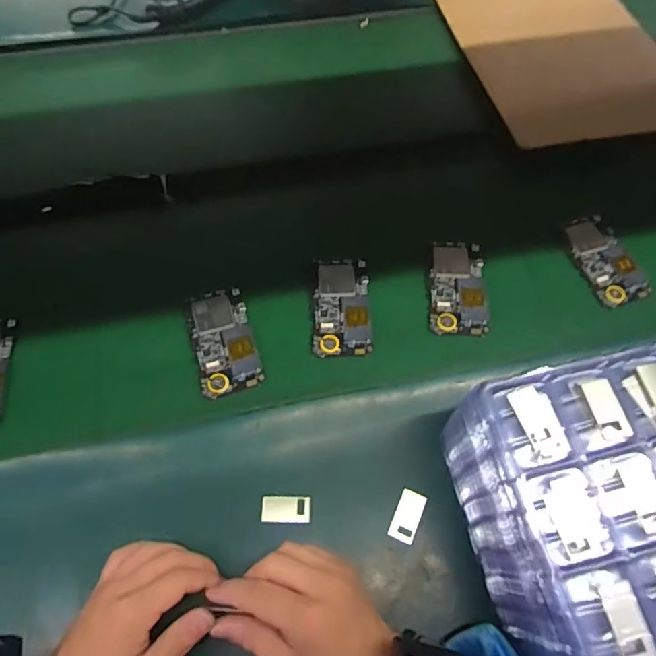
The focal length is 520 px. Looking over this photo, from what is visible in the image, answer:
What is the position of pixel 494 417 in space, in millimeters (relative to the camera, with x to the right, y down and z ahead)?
(120, 64, 371)

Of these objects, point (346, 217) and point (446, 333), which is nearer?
point (446, 333)

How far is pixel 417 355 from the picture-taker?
55.5cm

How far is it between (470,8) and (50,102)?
27.40 inches

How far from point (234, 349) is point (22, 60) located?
0.640m

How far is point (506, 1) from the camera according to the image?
33.35 inches

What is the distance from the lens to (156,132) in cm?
72.4

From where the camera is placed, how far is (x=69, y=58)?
2.700 ft

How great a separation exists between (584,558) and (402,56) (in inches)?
29.15

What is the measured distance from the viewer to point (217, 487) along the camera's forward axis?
0.487m

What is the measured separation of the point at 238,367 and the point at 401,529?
0.743 feet

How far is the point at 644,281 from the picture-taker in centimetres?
59.8

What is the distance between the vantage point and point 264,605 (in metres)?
0.362

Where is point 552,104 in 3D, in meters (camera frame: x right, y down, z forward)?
(0.308, -0.306, 0.709)

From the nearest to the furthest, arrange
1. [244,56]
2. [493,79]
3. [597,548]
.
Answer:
[597,548] → [493,79] → [244,56]

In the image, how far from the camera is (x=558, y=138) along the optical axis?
677 mm

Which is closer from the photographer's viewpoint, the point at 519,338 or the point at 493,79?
the point at 519,338

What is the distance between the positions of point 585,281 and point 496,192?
0.162 metres

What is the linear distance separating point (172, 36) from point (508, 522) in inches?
33.27

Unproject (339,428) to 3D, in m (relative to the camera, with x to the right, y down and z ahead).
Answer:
(0.011, 0.098, 0.503)

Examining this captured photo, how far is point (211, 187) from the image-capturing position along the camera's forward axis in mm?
670

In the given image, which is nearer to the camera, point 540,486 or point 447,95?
point 540,486

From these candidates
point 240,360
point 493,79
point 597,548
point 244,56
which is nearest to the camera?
point 597,548
